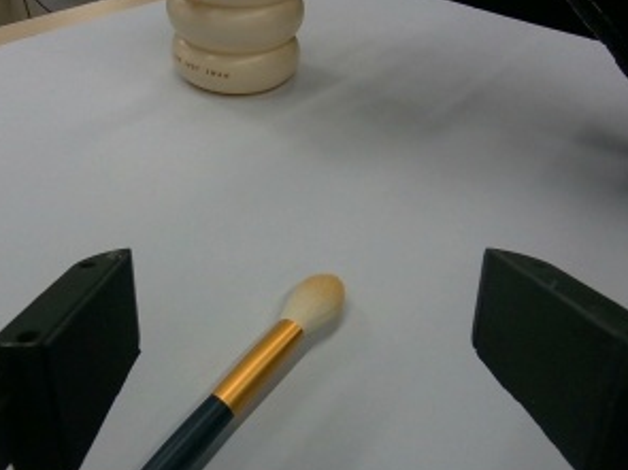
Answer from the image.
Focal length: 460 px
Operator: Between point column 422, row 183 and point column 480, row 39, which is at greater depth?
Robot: point column 480, row 39
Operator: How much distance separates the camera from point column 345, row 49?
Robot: approx. 449 mm
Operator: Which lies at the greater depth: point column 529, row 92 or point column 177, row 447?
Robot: point column 529, row 92
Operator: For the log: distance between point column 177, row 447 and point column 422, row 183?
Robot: approx. 219 mm
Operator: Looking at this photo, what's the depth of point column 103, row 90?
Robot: approx. 347 mm
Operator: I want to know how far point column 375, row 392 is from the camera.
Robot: approx. 197 mm
